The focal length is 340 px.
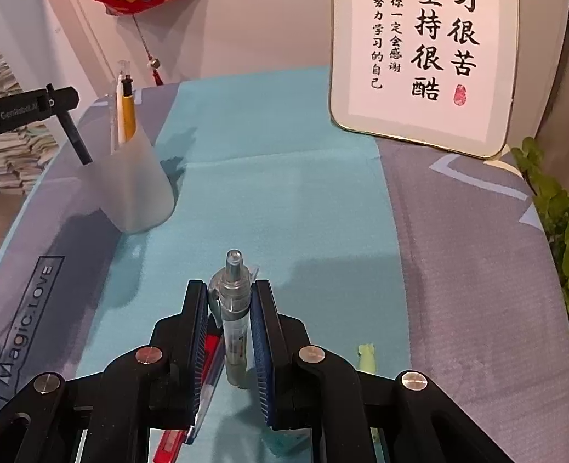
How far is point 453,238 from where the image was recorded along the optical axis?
0.259 meters

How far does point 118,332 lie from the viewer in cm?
24.1

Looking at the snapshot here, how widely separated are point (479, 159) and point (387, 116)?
108 mm

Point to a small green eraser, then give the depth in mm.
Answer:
[365,356], 214 mm

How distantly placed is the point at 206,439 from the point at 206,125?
332 millimetres

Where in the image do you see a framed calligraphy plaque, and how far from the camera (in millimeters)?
[422,31], 263 millimeters

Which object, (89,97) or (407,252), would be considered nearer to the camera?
(407,252)

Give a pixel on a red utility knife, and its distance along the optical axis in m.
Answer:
(169, 449), 0.184 m

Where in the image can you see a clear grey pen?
(235, 311)

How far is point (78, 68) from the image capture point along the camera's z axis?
574 millimetres

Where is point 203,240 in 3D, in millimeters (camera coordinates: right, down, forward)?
(-70, 8, 287)

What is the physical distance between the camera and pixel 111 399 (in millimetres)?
59

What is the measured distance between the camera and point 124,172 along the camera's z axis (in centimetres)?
24.3

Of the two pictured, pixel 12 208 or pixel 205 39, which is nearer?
pixel 205 39

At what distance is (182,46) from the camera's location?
60.4 centimetres

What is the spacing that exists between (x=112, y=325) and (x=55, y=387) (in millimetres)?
211

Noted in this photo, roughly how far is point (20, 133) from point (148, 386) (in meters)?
1.229

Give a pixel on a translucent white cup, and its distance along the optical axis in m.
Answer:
(136, 187), 0.261 m

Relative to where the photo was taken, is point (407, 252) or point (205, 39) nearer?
point (407, 252)

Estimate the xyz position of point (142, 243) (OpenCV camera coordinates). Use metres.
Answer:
(-0.130, 0.013, 0.291)

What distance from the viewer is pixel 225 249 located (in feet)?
0.916

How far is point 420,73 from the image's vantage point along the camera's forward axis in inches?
11.20
